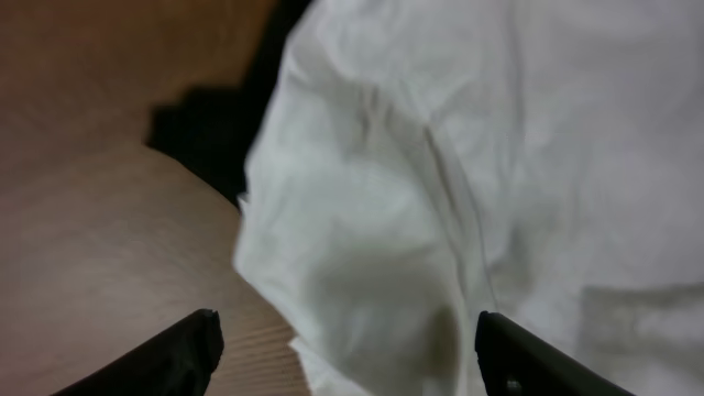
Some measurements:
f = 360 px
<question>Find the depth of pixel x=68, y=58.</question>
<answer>The camera is 19.4 centimeters from pixel x=68, y=58.</answer>
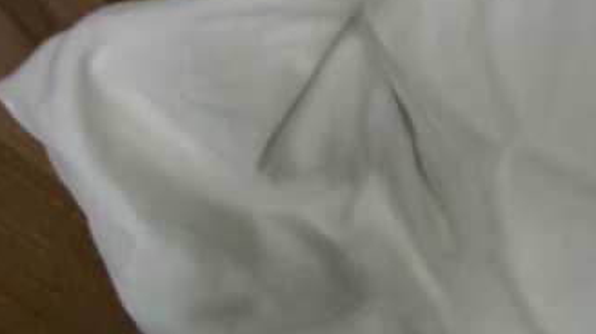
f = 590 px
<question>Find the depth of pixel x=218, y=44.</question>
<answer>The camera is 16.7 centimeters from pixel x=218, y=44.</answer>
